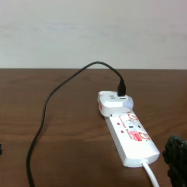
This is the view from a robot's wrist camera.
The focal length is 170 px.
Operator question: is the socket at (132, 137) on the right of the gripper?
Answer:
yep
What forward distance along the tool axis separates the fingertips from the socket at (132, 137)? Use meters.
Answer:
about 0.173 m
